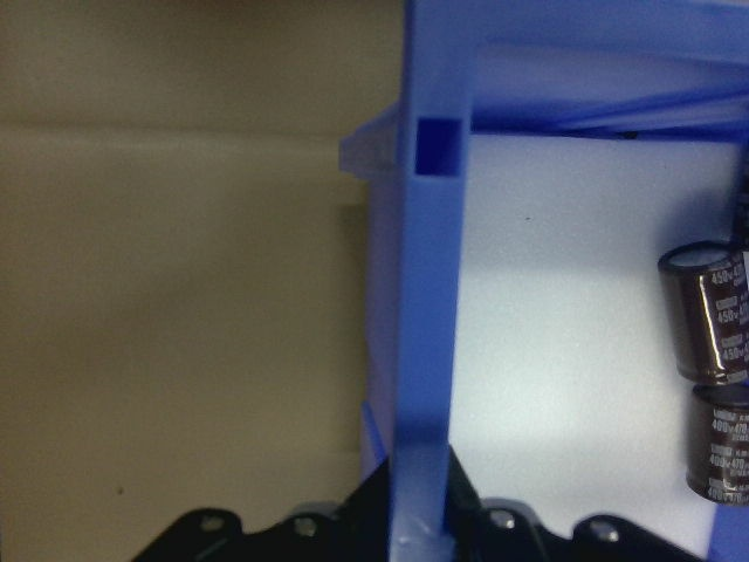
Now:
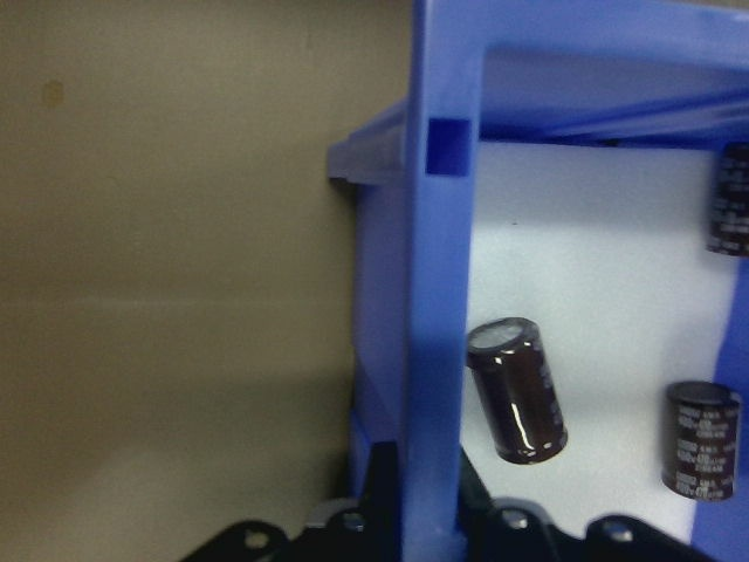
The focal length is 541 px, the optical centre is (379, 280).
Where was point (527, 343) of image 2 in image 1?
moved
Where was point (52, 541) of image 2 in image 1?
[147, 352]
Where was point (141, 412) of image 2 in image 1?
[222, 243]
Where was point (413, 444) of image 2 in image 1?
moved
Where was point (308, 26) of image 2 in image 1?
out of view
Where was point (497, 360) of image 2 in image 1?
moved
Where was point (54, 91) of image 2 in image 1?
out of view
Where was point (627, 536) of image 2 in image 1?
on the gripper
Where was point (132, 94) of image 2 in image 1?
out of view
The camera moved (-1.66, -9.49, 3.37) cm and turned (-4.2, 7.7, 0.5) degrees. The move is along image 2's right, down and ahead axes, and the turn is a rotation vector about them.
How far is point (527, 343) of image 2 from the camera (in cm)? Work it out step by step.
In image 1: it moved, so can't triangulate
Depth by eye ≈ 21.6 cm
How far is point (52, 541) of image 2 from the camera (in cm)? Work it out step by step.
In image 1: (147, 352)
Lens distortion: small
With the camera's turn undone = (147, 352) rotated by (4.2, -7.7, -0.5) degrees = (58, 318)
Shift in y = 318 − 541 = -223 px
Pixels from centre = 318 − 280 = 38 px
Depth = (focal length × move down − pixels from centre × move ahead) / shift = (541 × (-9.49) − 38 × 3.37) / (-223) = (-5134.09 − 128.06) / (-223) = -5262.15 / (-223) = 23.6 cm
